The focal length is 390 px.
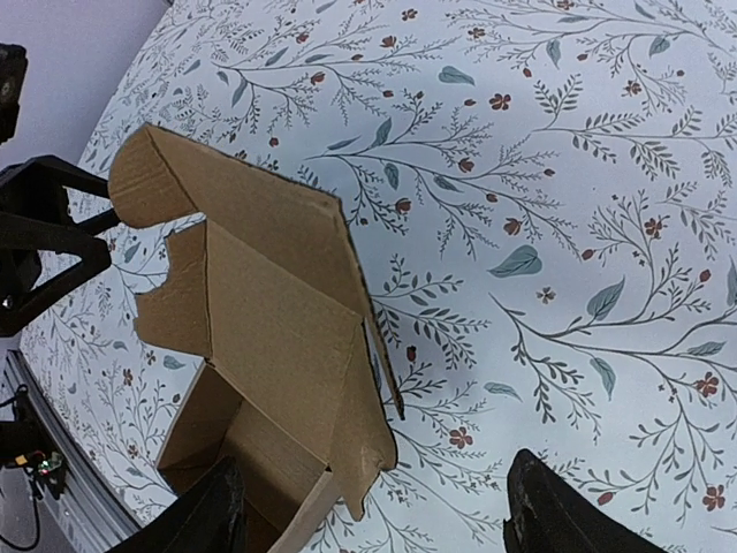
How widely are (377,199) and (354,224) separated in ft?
0.080

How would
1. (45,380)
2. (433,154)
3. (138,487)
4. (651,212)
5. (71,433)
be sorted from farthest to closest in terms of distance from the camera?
1. (45,380)
2. (71,433)
3. (138,487)
4. (433,154)
5. (651,212)

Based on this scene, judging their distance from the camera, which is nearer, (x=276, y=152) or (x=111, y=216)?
(x=111, y=216)

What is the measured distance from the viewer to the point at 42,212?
7.62 inches

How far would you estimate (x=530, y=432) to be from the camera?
0.210 metres

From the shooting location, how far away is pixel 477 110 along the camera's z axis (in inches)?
10.61

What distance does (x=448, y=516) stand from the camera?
21.4 centimetres

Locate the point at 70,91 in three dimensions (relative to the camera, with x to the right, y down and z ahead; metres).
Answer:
(-0.508, -0.310, 0.482)

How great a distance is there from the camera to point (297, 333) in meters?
0.165

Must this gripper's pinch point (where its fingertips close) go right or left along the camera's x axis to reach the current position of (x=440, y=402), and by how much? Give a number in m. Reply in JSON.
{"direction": "right", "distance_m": 0.043}

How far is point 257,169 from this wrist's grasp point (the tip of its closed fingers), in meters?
0.088

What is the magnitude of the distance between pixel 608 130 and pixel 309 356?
246 millimetres

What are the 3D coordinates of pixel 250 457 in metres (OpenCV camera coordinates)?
(-0.092, 0.141, 0.271)

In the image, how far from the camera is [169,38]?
487 millimetres

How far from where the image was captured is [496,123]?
26.1cm

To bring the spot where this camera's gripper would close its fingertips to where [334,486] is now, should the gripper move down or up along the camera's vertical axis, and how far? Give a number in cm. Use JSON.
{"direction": "down", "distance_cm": 7.2}

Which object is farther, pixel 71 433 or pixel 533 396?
pixel 71 433

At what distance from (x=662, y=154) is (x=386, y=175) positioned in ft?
0.670

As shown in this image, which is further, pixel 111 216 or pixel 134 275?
pixel 134 275

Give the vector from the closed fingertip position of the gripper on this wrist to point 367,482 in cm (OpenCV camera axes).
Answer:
(-0.2, 2.4, 3.9)

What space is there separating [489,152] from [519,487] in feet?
0.750

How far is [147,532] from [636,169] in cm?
30.0

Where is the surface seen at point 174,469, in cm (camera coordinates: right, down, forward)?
(-14.5, 14.5, 24.2)

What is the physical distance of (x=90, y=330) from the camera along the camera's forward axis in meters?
0.386

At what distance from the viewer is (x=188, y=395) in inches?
9.08

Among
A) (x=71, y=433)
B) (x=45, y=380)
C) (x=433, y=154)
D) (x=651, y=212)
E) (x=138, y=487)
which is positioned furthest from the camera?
(x=45, y=380)

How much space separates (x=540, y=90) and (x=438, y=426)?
249 millimetres
